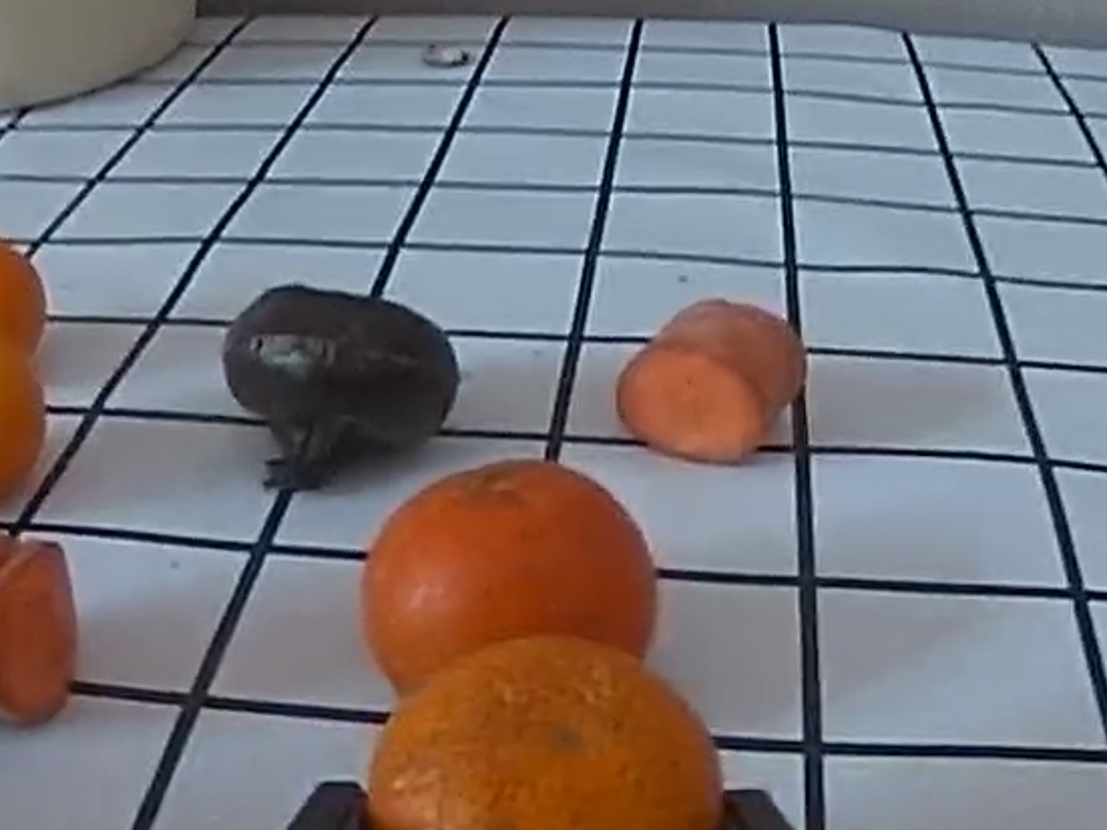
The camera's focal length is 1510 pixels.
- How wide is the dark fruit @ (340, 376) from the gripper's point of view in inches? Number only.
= 1.5
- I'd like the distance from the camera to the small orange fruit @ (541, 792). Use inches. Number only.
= 4.9
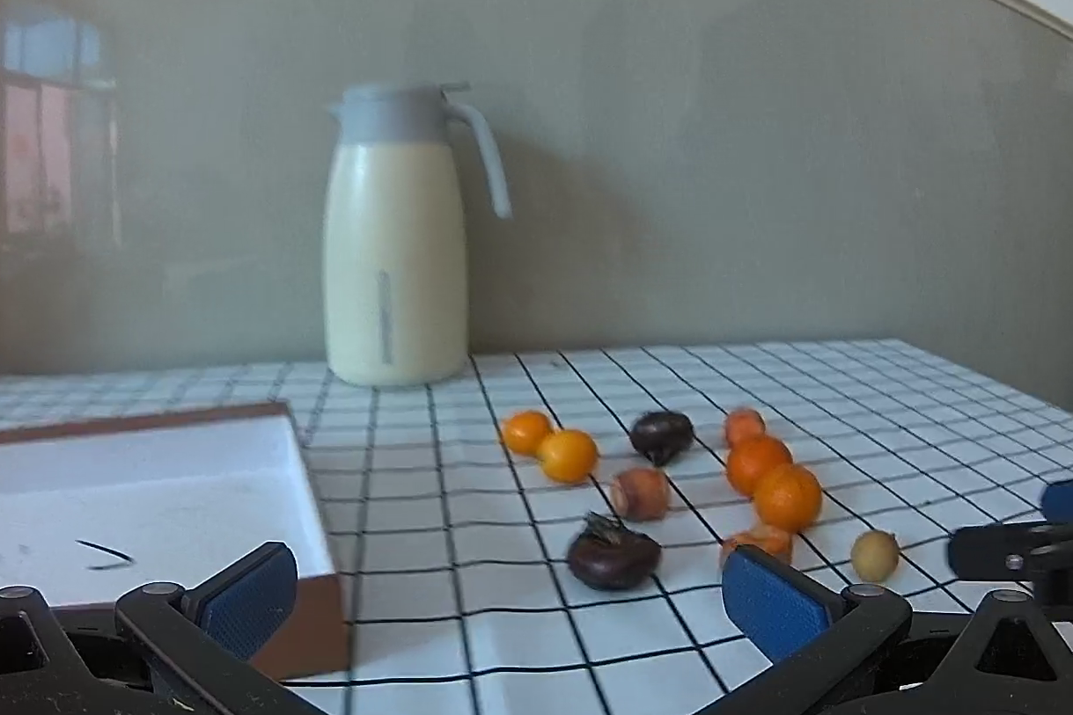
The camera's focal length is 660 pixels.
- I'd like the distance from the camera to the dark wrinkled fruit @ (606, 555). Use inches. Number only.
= 11.5
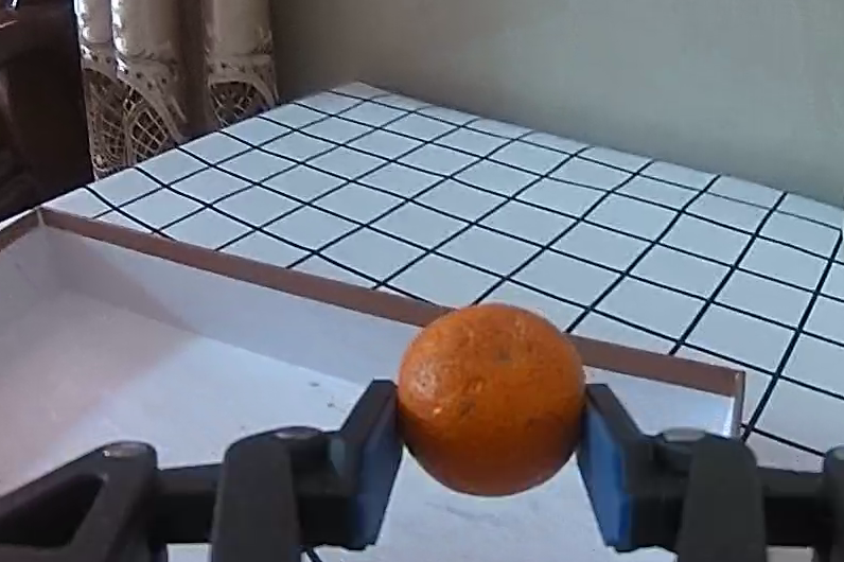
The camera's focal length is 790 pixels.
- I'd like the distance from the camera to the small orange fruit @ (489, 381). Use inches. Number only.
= 5.0
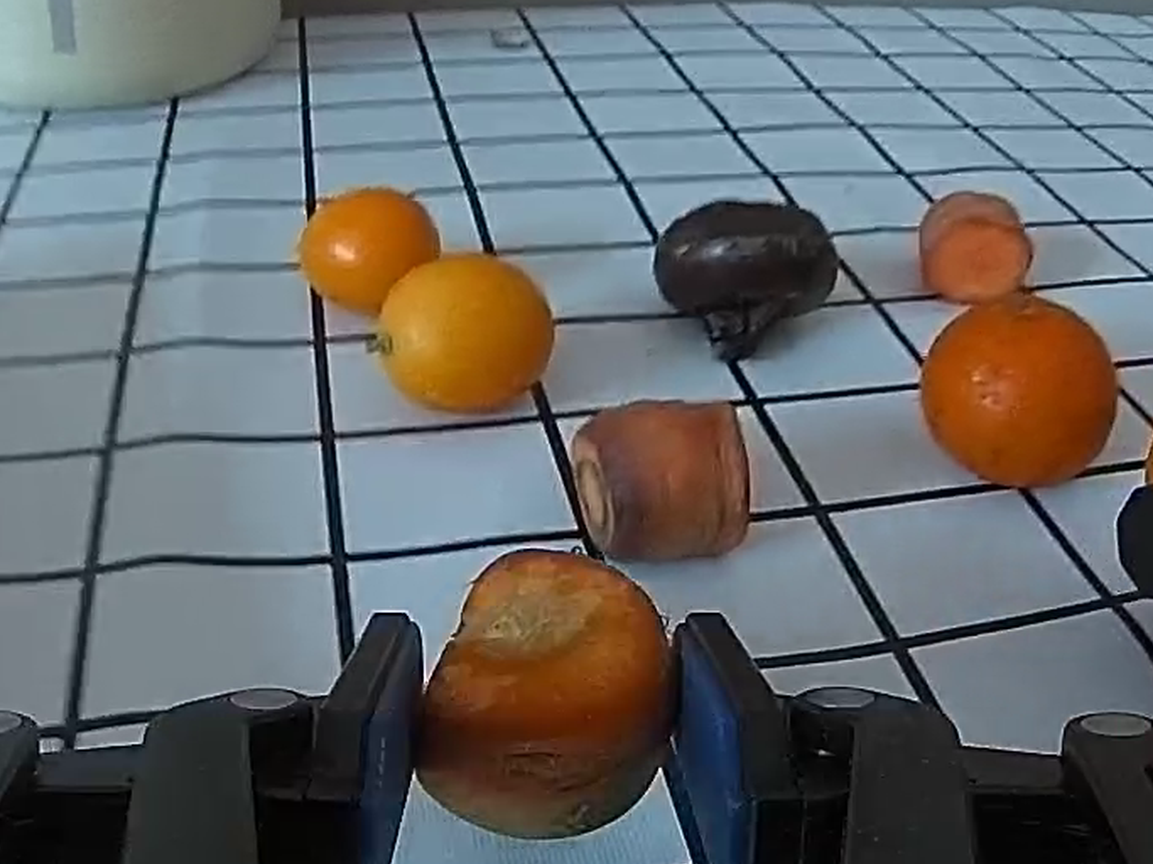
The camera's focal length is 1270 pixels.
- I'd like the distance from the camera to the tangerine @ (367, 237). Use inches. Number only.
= 11.6
